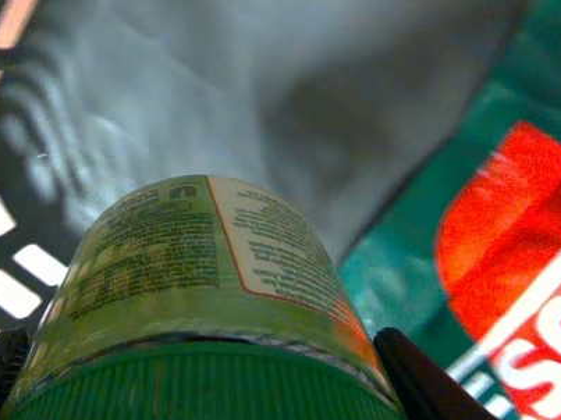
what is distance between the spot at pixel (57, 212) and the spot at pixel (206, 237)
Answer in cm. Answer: 14.6
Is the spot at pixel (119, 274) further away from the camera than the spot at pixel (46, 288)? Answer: Nope.
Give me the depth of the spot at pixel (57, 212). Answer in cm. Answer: 19.9
